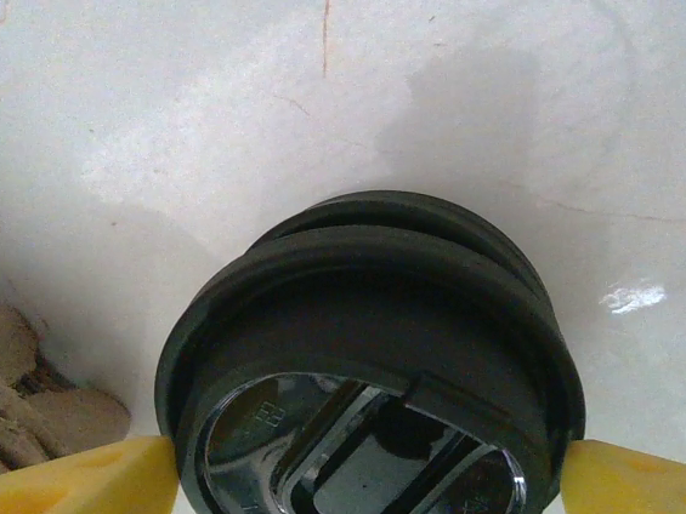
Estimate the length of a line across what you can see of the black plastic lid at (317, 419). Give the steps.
Real size ≈ 7.5 cm
Edges: (180, 472), (556, 328)
Size in the image = √((556 - 180)² + (472 - 328)²) = 403 px
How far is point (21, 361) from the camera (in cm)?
14.8
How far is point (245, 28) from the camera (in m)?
0.111
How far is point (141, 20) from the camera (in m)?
0.115
